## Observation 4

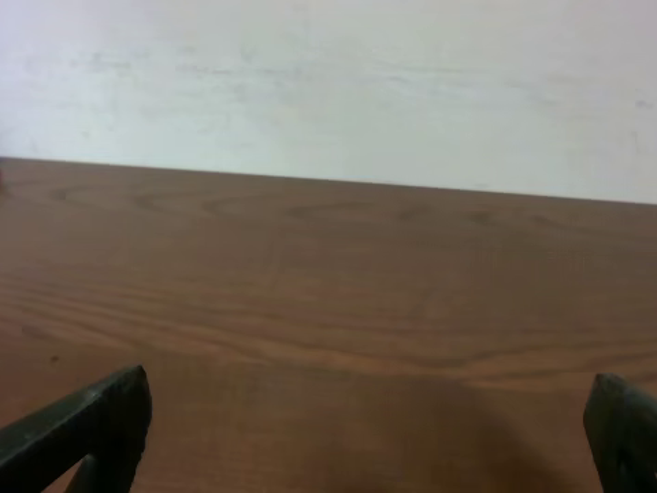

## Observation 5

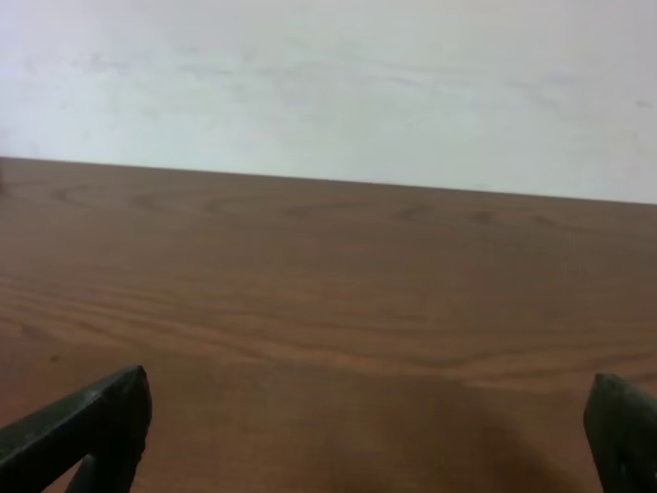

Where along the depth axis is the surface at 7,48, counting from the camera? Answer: ~62.8 cm
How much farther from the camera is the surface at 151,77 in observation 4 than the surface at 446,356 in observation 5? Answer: 27.4 cm
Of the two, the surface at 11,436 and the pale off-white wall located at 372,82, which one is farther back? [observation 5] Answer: the pale off-white wall located at 372,82
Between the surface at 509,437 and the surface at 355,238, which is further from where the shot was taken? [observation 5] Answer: the surface at 355,238
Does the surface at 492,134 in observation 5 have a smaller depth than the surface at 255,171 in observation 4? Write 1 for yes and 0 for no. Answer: 1
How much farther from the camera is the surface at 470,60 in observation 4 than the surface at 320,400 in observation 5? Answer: 21.4 cm
